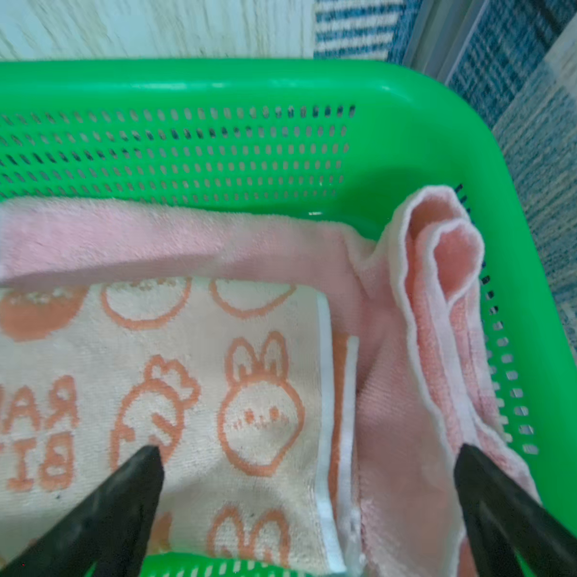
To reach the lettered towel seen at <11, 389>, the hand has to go left.
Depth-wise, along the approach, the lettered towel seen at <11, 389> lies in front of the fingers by 65 mm.
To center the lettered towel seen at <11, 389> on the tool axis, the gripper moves 150 mm left and 32 mm down.
